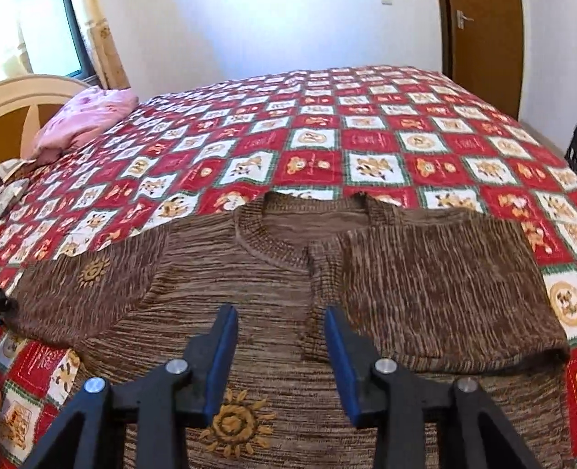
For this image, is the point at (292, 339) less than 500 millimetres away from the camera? Yes
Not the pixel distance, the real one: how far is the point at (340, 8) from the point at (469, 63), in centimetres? Close to 102.9 centimetres.
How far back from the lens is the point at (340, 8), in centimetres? Maybe 143.8 centimetres.
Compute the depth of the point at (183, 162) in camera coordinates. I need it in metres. Depth: 0.484 metres.
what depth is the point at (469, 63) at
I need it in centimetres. It's about 148.3 centimetres away.
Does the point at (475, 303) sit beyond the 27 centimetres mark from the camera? No
